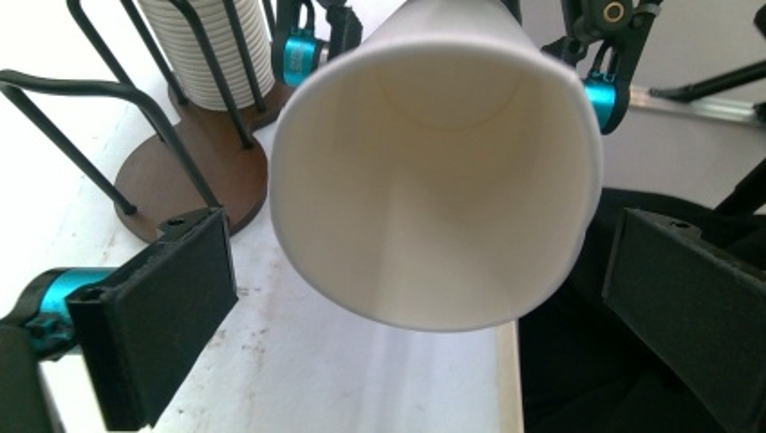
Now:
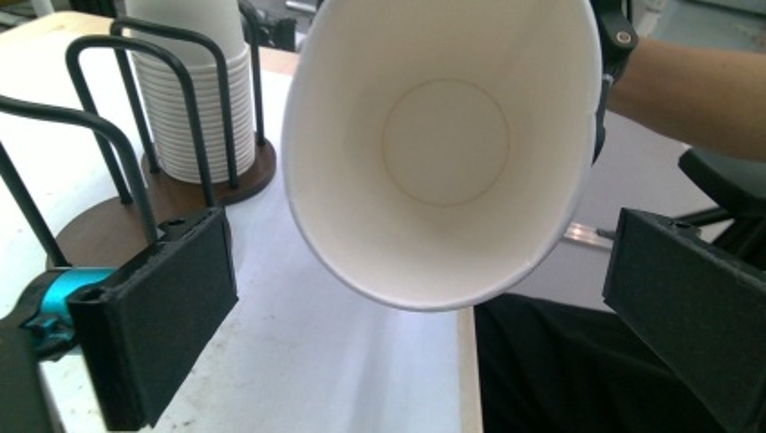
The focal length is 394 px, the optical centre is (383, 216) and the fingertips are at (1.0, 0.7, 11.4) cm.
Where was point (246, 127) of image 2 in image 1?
[262, 44]
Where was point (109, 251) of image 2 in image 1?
[163, 190]
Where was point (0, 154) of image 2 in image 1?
[37, 113]
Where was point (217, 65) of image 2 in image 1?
out of view
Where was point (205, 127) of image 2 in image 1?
[220, 54]
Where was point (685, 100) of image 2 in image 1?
out of view
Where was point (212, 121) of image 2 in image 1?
[226, 47]
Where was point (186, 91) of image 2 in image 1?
[193, 23]
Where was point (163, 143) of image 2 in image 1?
[183, 75]
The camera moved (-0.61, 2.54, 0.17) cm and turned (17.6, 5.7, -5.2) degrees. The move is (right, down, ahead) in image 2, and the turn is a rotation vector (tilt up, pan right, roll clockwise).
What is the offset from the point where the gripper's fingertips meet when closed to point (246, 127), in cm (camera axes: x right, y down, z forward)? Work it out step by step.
In image 1: (262, 44)
Lens distortion: small
Without the rotation = (262, 44) rotated by (-17.6, -5.7, 5.2) degrees = (240, 160)
Shift in y = 160 - 127 = 33 px
Pixels from centre = 160 - 216 = -56 px
Depth = (focal length * move down - pixels from centre * move ahead) / shift = (394 * 2.54 - (-56) * 0.17) / 33 = (1000.76 - (-9.52)) / 33 = 1010.28 / 33 = 30.6 cm
Right of the camera = (x - centre x) * depth / focal length = (246 - 383) * 30.6 / 394 = -10.6 cm
Down from the camera = (y - centre y) * depth / focal length = (127 - 216) * 30.6 / 394 = -6.9 cm
From the fingertips = (right, down, depth) - fingertips = (-10.6, -6.9, 30.6) - (1.0, 0.7, 11.4) = (-11.6, -7.6, 19.2) cm
Between the fingers? no
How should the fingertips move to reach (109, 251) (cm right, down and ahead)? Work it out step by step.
In image 1: (163, 190)
Lens distortion: small
Without the rotation = (163, 190) rotated by (-17.6, -5.7, 5.2) degrees = (101, 291)
Shift in y = 291 - 251 = 40 px
Pixels from centre = 291 - 216 = 75 px
Depth = (focal length * move down - pixels from centre * move ahead) / shift = (394 * 2.54 - 75 * 0.17) / 40 = (1000.76 - 12.75) / 40 = 988.01 / 40 = 24.7 cm
Right of the camera: about -17.4 cm
Down from the camera: about 2.2 cm
From the fingertips = (right, down, depth) - fingertips = (-17.4, 2.2, 24.7) - (1.0, 0.7, 11.4) = (-18.4, 1.5, 13.3) cm
Between the fingers? no
